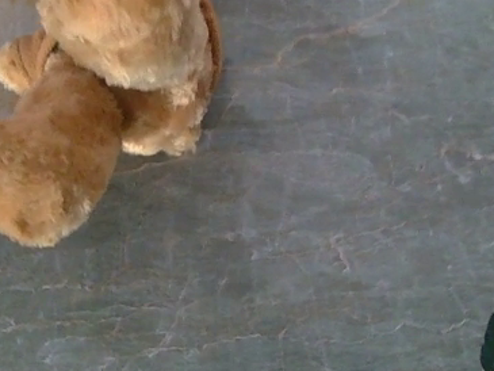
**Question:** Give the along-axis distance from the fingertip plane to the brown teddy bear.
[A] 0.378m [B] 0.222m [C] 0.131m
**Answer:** [C]

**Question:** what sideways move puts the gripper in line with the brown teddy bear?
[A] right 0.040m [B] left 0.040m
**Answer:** [B]

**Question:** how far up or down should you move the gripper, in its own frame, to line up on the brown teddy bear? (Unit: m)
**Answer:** up 0.006m

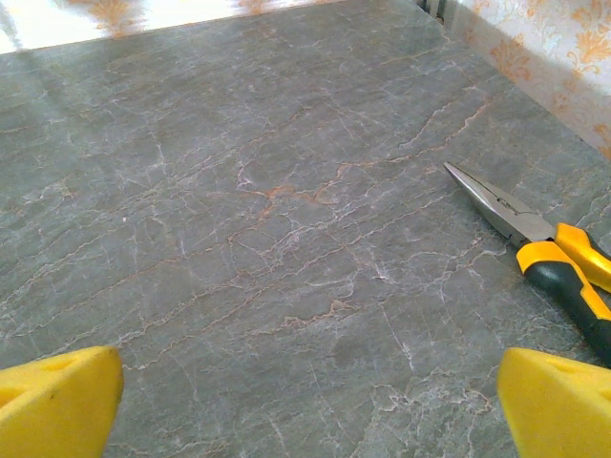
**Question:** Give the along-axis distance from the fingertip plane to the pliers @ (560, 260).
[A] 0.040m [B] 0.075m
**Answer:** [B]

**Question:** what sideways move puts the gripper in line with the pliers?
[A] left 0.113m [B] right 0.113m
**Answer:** [B]

